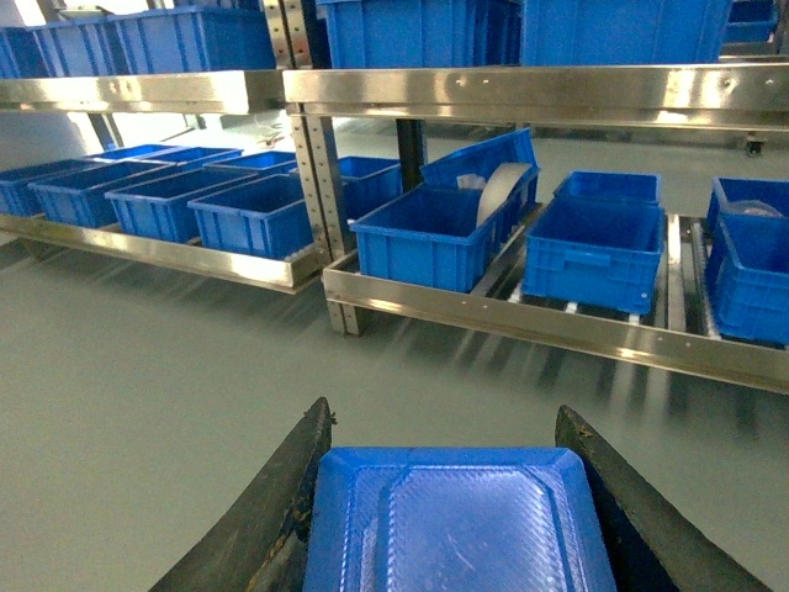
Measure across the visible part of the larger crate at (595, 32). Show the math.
Actual size ~ 32.4 cm
Edge pixels: (523, 32), (723, 32)
Size in the image = 723 - 523 = 200 px
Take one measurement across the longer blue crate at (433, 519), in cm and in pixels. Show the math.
Actual size ~ 3.8 cm
Edge pixels: (312, 519), (597, 519)
Size in the image = 597 - 312 = 285 px
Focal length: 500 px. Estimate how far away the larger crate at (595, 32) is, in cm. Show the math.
Depth = focal length * actual size / size in the image = 500 * 32.4 / 200 = 81.0 cm
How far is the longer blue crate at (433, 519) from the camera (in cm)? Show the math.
Depth = focal length * actual size / size in the image = 500 * 3.8 / 285 = 6.7 cm
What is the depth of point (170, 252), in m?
1.76
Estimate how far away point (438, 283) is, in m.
1.34
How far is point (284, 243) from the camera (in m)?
1.60
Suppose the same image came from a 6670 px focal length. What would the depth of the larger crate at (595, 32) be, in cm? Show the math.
Depth = focal length * actual size / size in the image = 6670 * 32.4 / 200 = 1080.5 cm
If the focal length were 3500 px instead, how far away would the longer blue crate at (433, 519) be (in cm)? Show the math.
Depth = focal length * actual size / size in the image = 3500 * 3.8 / 285 = 46.7 cm
